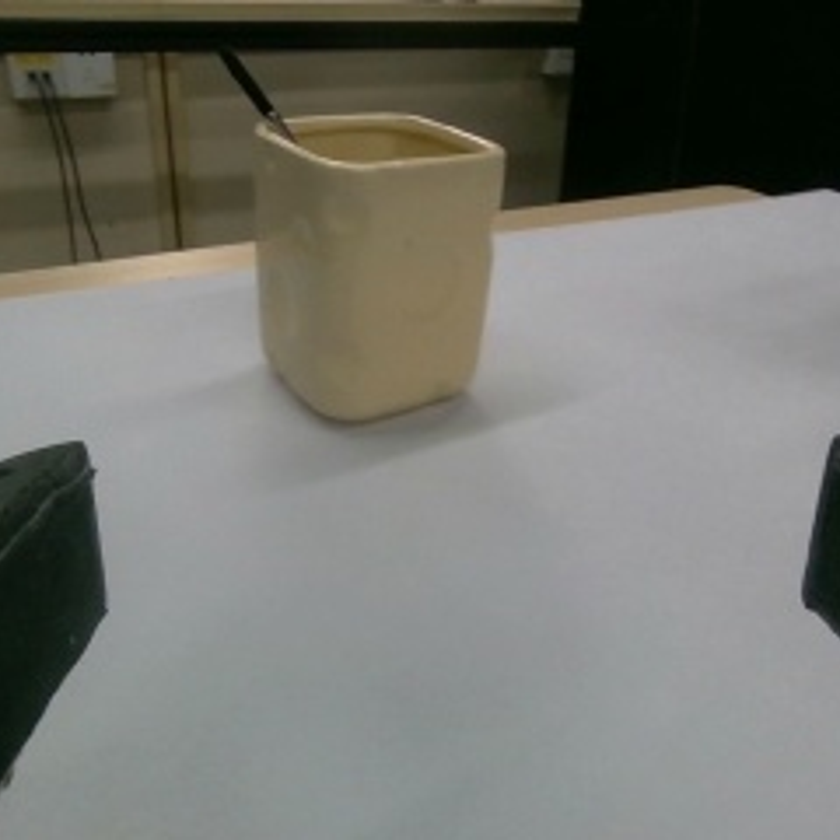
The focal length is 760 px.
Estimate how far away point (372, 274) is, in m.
0.279
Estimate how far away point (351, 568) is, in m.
0.249
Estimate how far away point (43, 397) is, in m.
0.329
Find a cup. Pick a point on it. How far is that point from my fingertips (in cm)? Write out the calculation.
Where the fingertips would meet: pixel (443, 470), depth ≈ 11.4 cm
Cup: pixel (379, 264), depth ≈ 27.8 cm
Forward = object depth - fingertip depth = 27.8 - 11.4 = 16.4 cm
Right of the fingertips ≈ -0.9 cm
Down from the fingertips ≈ -6.4 cm
Distance = √(forward² + right² + down²) = √(16.4² + (-0.9)² + (-6.4)²) = 17.6 cm
